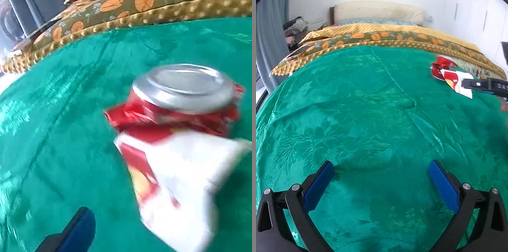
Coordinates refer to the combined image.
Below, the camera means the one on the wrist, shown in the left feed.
<question>I want to know how far pixel x=54, y=247 is from the camera. [millimetres] Roughly is fine.</question>
<answer>Around 83 mm.</answer>
<question>Which of these two is further from the camera: the wrapper at x=182, y=187, pixel x=49, y=8?</question>
<answer>Pixel x=49, y=8 is deeper.</answer>
<question>What's the camera depth reading for pixel x=84, y=123? [millimetres] Roughly is fine.</question>
<answer>It's roughly 240 mm from the lens.</answer>
<question>For the log: distance between pixel x=248, y=216 and the wrapper at x=182, y=187? [millimetres] Roughly is fine.</question>
<answer>approx 46 mm</answer>
<question>What depth does the camera see pixel x=248, y=216 at? [millimetres] Roughly is fine.</question>
<answer>Roughly 115 mm.</answer>
<question>Tell which is farther away: pixel x=157, y=34 or pixel x=202, y=87.</question>
<answer>That's pixel x=157, y=34.</answer>
<question>Is pixel x=193, y=179 more distant from the camera than 50 mm? True or false?</question>
<answer>True.</answer>
<question>Estimate the distance that separates pixel x=193, y=179 and pixel x=54, y=247. [millimetres] Roughly is fine.</question>
<answer>About 69 mm, straight-line.</answer>
